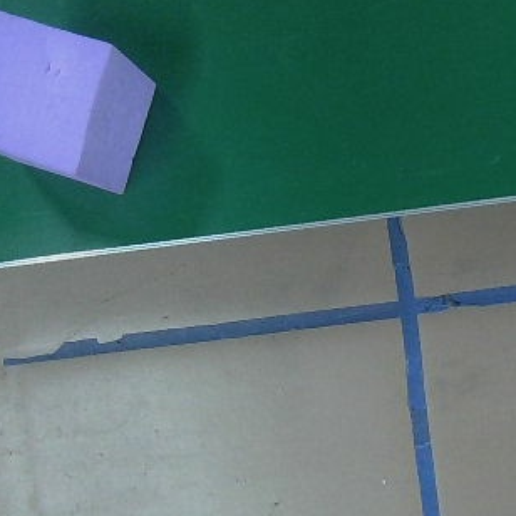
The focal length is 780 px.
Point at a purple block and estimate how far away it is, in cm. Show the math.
Pixel: (54, 98)
Opposite edges: (33, 168), (76, 34)
Span in pixels = sqrt((76 - 33)^2 + (168 - 34)^2) = 141 px
Physical span ≈ 6.3 cm
Distance from the camera = focal length * physical span / span in pixels = 780 * 6.3 / 141 = 34.9 cm
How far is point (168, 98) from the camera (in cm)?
40.3
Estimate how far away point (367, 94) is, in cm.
39.9
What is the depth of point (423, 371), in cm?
47.8
